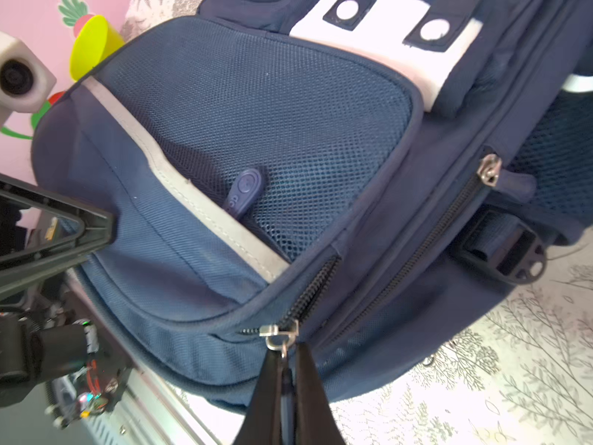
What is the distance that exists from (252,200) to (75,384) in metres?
0.422

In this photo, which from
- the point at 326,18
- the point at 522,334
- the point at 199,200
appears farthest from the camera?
the point at 522,334

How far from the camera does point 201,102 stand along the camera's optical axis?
0.154m

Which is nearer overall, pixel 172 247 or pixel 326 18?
pixel 172 247

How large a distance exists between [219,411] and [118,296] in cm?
22.0

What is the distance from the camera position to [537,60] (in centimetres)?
11.7

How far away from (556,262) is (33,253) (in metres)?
0.298

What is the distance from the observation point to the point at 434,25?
12.2cm

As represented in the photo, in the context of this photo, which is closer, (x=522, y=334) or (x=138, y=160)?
(x=138, y=160)

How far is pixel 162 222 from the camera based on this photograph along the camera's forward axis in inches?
4.64

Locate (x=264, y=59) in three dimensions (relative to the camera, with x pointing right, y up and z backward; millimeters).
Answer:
(-20, 92, -148)

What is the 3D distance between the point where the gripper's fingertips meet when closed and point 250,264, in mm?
36

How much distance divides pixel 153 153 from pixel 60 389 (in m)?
0.413

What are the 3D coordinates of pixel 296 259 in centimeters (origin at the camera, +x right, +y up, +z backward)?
(0.0, -1.2, -9.0)

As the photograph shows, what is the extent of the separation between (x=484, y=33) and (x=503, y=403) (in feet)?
0.704

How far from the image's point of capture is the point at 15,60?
0.397 feet

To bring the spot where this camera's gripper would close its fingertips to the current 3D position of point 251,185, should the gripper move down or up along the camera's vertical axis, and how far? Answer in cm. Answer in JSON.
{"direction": "up", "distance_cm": 6.3}

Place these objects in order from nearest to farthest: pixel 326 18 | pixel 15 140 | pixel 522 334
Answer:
1. pixel 326 18
2. pixel 522 334
3. pixel 15 140

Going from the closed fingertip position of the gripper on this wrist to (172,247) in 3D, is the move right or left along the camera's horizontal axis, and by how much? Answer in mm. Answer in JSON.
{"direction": "left", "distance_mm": 54}

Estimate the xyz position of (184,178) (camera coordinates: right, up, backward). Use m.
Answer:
(-0.059, 0.021, -0.128)

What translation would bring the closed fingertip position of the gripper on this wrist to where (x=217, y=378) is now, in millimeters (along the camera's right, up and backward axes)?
(-29, -12, -9)

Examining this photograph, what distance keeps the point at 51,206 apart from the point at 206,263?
0.293 feet

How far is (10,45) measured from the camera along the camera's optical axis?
11.6 cm

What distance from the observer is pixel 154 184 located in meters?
0.128

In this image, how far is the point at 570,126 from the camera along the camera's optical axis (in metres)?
0.123

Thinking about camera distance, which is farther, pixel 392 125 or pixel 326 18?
pixel 326 18

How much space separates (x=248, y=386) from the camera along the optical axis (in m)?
0.097
